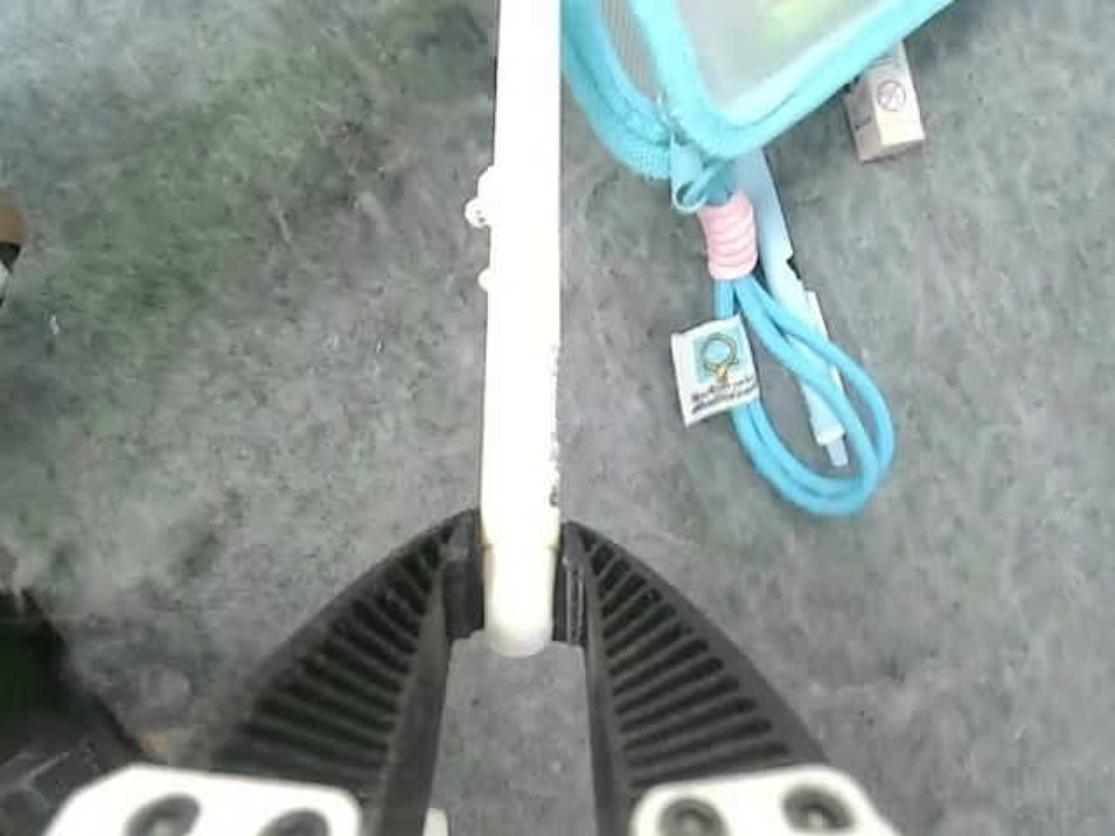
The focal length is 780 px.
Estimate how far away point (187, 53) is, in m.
0.237
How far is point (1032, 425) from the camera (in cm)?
28.1
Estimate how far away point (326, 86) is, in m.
0.243
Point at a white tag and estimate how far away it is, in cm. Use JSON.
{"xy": [715, 364], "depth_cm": 25.8}
